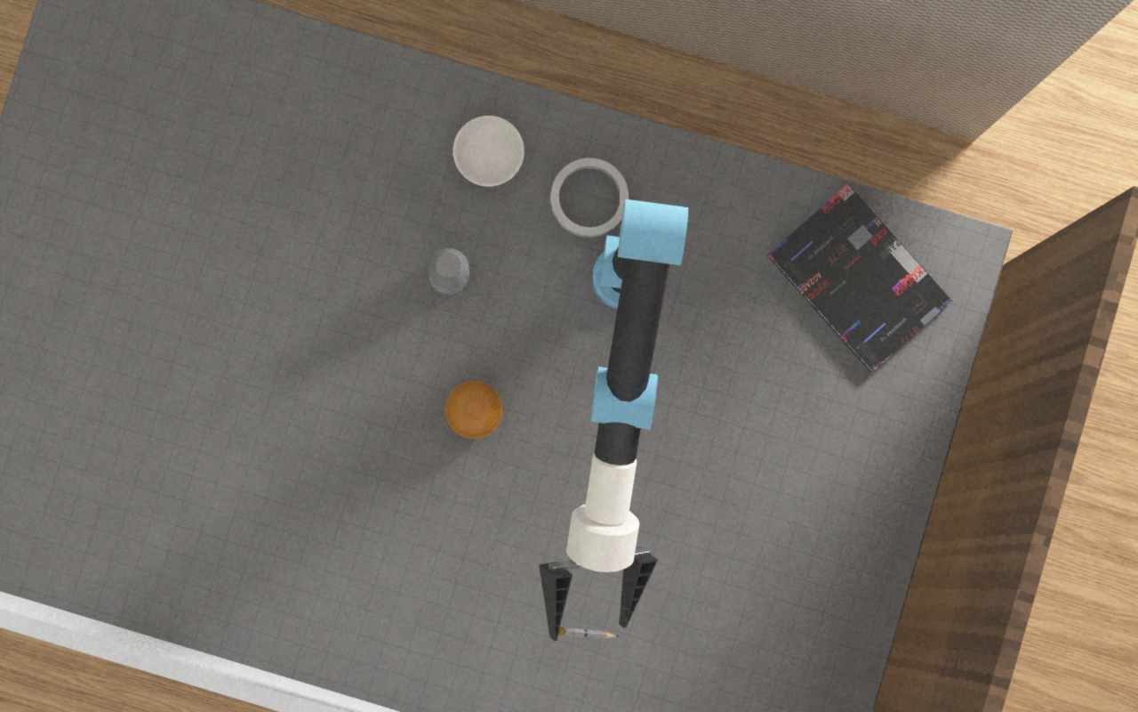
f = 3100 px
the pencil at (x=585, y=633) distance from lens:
3.47 m.
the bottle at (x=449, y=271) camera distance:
3.71 m.
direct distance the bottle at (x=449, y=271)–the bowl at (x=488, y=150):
0.20 m.
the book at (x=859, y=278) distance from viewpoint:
3.83 m.
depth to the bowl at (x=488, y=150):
3.84 m.
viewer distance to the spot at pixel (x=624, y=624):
3.49 m.
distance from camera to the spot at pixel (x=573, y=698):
3.80 m.
